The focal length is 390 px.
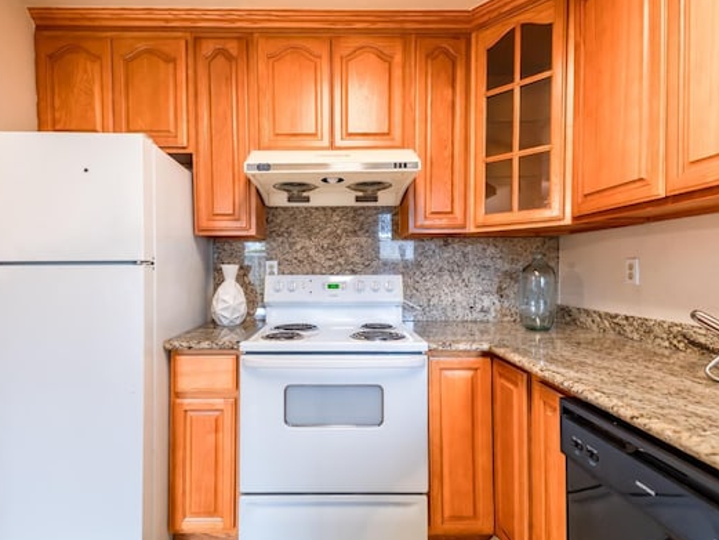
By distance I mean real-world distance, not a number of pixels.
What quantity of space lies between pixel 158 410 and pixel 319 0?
1891 millimetres

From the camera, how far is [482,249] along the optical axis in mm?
2298

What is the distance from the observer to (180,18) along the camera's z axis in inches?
70.8

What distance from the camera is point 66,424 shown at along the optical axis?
132 cm

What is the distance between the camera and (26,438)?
4.30ft

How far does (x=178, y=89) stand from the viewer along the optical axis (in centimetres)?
183

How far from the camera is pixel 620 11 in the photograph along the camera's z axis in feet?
4.43

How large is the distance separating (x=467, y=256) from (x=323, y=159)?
1.08m

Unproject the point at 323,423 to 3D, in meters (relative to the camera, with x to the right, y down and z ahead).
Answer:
(-0.15, 0.63, 1.58)

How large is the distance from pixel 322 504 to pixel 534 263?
156 centimetres

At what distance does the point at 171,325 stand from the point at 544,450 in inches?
58.8

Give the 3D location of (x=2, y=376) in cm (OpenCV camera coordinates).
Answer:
(-127, 38, 130)

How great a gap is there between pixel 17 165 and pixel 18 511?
48.8 inches

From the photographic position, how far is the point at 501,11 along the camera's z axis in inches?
71.6

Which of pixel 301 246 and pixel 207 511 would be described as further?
pixel 301 246

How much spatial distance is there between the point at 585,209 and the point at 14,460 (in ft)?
7.53

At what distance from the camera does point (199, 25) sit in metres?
1.82

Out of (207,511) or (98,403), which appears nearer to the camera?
(98,403)

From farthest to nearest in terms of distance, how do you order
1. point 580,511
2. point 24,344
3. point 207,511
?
1. point 207,511
2. point 24,344
3. point 580,511

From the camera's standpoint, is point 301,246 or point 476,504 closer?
point 476,504

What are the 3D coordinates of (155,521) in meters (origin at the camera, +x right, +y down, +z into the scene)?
(-0.80, 0.98, 1.45)

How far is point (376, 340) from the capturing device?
1639 millimetres

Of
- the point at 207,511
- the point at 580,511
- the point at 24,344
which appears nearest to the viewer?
the point at 580,511
